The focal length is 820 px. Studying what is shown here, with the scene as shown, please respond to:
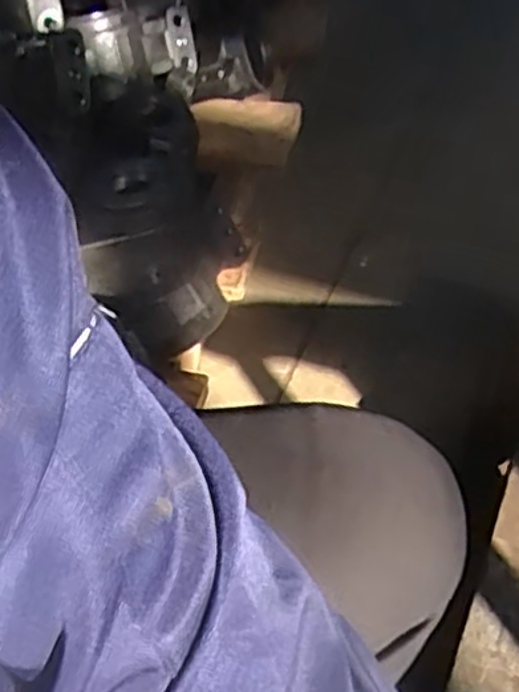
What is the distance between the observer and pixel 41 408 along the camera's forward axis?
0.196 metres

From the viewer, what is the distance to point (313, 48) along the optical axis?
50.79 inches

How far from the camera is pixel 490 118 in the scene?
4.308 feet

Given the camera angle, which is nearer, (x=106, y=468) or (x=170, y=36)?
(x=106, y=468)

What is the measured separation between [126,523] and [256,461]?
0.117 m

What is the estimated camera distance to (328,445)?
0.341 meters

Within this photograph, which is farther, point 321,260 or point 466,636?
point 321,260

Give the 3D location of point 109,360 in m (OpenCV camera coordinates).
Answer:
(-0.043, 0.004, 0.231)

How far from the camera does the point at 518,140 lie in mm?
1333

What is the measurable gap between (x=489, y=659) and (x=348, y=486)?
0.383 meters

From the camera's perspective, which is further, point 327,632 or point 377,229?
point 377,229

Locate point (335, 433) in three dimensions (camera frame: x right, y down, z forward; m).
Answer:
(0.032, 0.037, 0.347)

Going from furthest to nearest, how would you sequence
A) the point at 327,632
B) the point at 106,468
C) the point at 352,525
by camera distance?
the point at 352,525 → the point at 327,632 → the point at 106,468

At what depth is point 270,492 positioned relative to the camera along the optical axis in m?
0.334

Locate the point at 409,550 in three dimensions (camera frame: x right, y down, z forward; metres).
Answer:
(0.061, 0.083, 0.338)

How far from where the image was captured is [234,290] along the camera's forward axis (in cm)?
91.7

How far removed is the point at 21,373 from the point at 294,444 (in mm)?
170

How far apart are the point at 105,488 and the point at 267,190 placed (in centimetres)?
104.1

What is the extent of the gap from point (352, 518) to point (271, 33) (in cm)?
109.6

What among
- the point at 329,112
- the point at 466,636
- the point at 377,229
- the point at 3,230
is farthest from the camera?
the point at 329,112

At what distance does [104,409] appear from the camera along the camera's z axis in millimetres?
227

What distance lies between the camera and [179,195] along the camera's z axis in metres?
0.808

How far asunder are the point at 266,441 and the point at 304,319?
0.738 m
